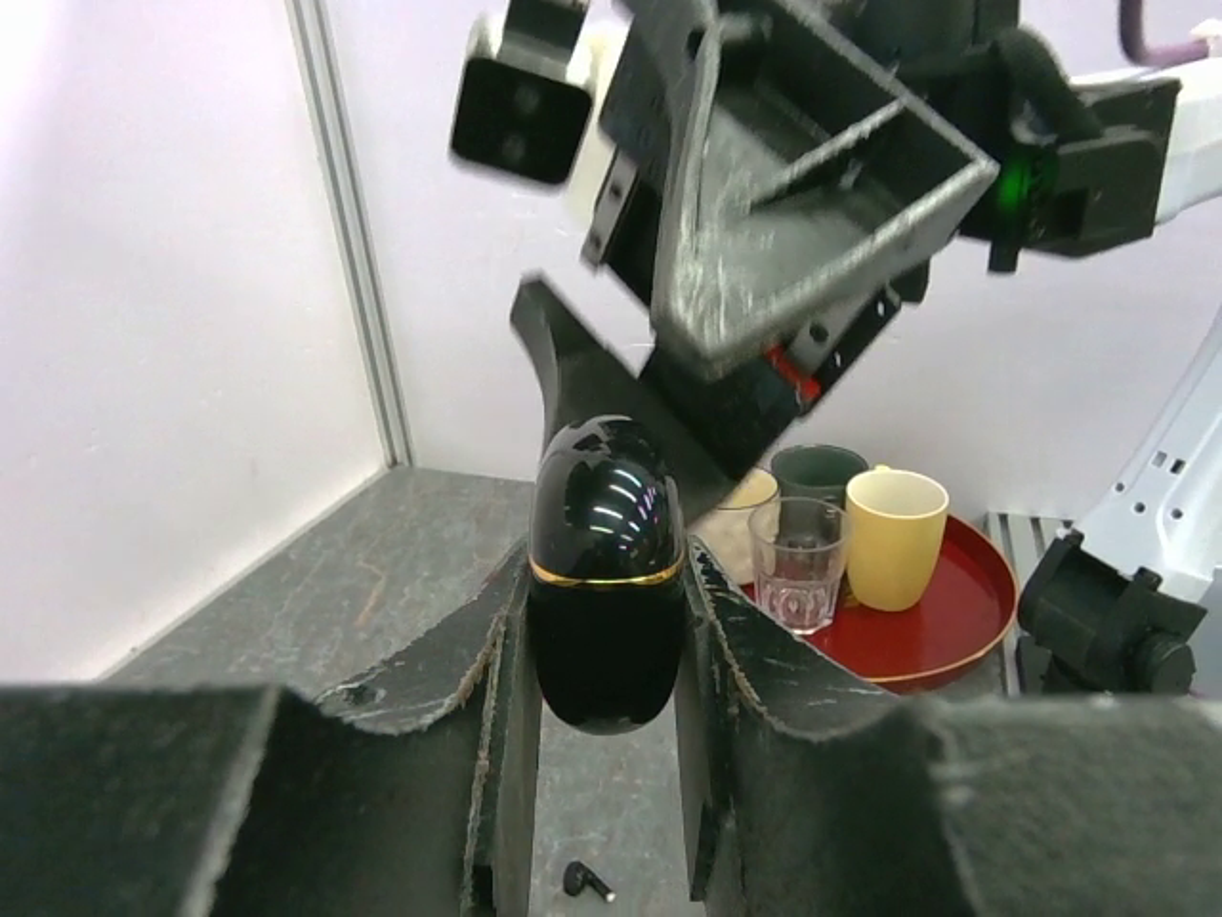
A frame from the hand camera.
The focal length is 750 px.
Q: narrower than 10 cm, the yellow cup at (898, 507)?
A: yes
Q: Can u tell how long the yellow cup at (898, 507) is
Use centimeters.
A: Approximately 11.9 cm.
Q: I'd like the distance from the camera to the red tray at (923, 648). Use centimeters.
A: The camera is 59.9 cm from the red tray at (923, 648).
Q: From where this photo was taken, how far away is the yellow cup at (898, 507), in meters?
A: Close to 0.629 m.
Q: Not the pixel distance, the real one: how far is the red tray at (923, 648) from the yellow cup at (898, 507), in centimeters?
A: That's roughly 11.6 cm.
